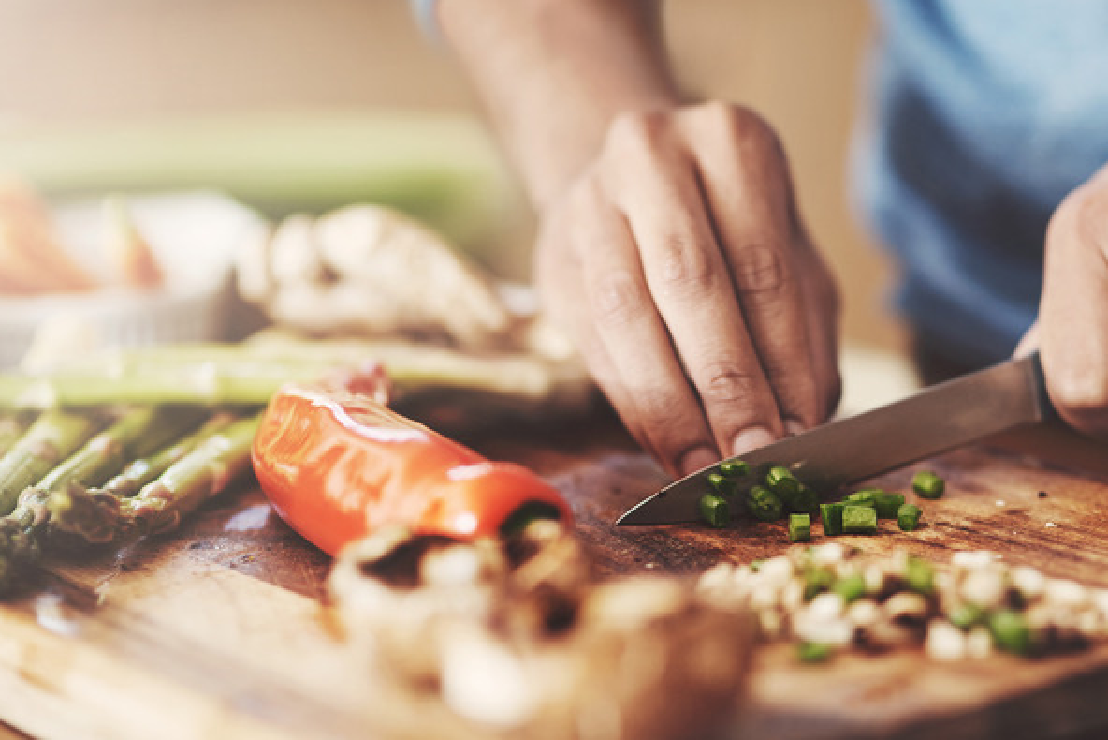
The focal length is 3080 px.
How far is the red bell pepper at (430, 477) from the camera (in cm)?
82.7
